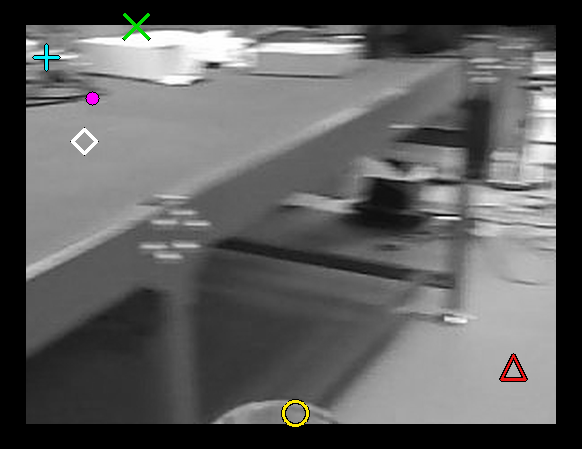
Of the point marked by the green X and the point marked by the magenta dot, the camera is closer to the point marked by the magenta dot.
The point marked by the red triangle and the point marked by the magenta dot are 3.8 feet apart.
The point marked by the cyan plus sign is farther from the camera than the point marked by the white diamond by 2.1 feet.
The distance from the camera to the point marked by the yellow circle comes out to 0.4 feet.
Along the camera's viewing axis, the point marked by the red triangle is 7.0 feet out.
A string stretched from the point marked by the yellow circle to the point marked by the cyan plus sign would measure 7.0 feet.
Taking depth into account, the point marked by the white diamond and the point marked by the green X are 3.2 feet apart.
